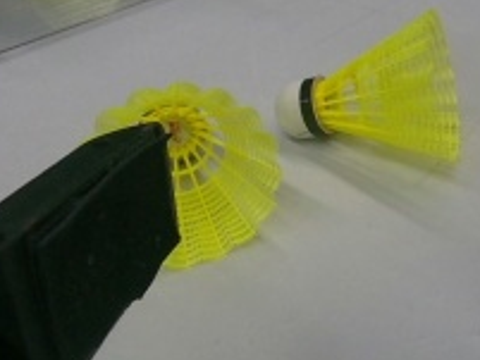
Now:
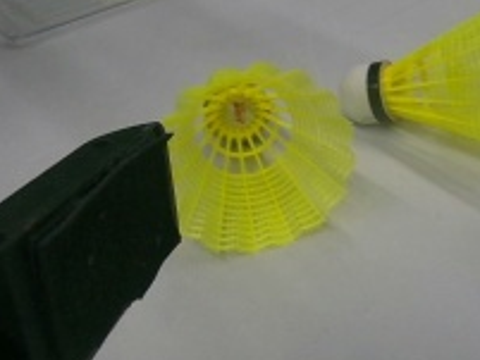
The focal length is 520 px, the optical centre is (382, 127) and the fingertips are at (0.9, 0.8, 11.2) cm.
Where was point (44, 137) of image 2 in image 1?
out of view
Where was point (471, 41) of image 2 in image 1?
[399, 54]
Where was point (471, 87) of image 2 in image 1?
[401, 98]
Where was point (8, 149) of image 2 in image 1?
out of view
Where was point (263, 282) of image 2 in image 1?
[193, 297]
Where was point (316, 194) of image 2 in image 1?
[247, 208]
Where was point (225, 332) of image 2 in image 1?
[153, 347]
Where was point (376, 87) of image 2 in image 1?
[308, 101]
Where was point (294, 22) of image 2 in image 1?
[240, 42]
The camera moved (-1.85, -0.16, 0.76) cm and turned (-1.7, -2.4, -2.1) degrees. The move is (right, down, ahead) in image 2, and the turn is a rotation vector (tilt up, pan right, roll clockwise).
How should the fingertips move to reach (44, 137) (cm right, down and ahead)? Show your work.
Same point in image 1: out of view, so can't triangulate
Estimated depth ≈ 22.2 cm
Right of the camera ≈ -14.6 cm
Down from the camera ≈ 0.4 cm
Offset = (right, down, depth) - fingertips = (-14.6, 0.4, 22.2) - (0.9, 0.8, 11.2) = (-15.5, -0.4, 11.0) cm
Would closing now pinch that exact spot? no
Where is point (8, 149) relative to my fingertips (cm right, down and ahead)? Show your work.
Same point in image 1: out of view, so can't triangulate
Estimated depth ≈ 21.6 cm
Right of the camera ≈ -15.7 cm
Down from the camera ≈ 0.9 cm
Offset = (right, down, depth) - fingertips = (-15.7, 0.9, 21.6) - (0.9, 0.8, 11.2) = (-16.6, 0.1, 10.4) cm
Would closing now pinch that exact spot? no
